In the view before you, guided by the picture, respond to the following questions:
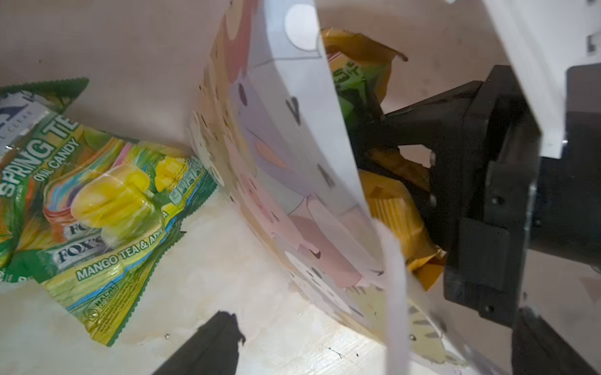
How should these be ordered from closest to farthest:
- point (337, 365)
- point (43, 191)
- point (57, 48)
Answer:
point (43, 191) < point (57, 48) < point (337, 365)

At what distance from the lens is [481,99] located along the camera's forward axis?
0.126 metres

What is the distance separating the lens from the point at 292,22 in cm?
8.2

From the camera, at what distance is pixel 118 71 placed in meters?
0.305

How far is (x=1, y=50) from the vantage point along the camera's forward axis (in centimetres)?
28.2

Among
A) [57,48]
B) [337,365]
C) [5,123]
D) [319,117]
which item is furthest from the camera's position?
[337,365]

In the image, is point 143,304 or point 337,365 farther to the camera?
point 337,365

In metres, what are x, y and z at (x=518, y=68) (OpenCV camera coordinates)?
(0.070, -0.036, 0.094)

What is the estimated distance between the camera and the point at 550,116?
3.73 inches

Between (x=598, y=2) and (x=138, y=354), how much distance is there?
34.0 centimetres

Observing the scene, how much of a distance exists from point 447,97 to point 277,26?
0.096m

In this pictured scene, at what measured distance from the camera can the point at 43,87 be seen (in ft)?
0.827

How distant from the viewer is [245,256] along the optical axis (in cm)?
32.7

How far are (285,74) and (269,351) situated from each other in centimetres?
29.0

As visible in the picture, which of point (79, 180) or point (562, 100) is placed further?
point (79, 180)

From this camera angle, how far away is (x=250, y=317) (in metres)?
0.324

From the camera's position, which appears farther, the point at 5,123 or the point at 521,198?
the point at 5,123

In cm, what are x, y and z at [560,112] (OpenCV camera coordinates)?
(8.6, -2.2, 9.5)

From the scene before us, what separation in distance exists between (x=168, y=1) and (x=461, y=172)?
0.311 meters

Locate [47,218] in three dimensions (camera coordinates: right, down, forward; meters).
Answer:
(-0.152, 0.015, 0.252)

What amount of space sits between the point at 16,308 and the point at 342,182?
0.277m

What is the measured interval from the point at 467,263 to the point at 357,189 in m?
0.055

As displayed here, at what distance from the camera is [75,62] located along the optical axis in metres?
0.296
